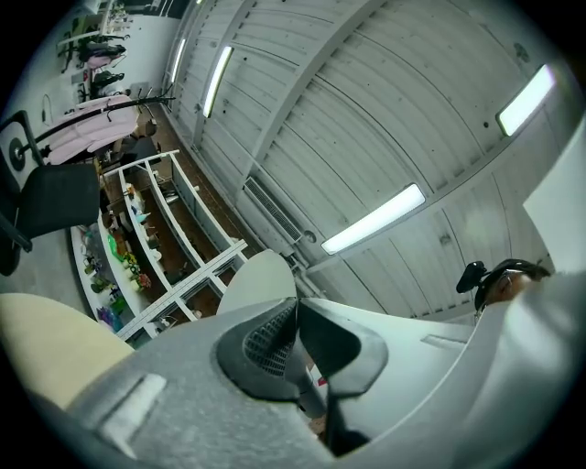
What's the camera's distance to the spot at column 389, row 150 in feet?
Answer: 3.7 feet
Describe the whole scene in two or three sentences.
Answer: A fisheye view looks up past a dark two-fingered gripper into an indoor space with a pale panelled ceiling and bright strip lights. On the left are white-framed shelves holding colourful items, a black chair, and hanging garments, including pink fabric. At the right edge, part of a person's head is visible with dark gear on it.
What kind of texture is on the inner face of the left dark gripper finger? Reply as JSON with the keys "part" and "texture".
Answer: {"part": "left gripper finger", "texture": "grid-like mesh of small ridges"}
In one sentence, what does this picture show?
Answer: It shows a tilted wide-angle view from a gripper in a workshop-like room, with shelves of assorted items, a chair, hanging clothes and part of a person's head.
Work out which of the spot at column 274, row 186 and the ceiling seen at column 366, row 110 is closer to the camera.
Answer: the ceiling seen at column 366, row 110
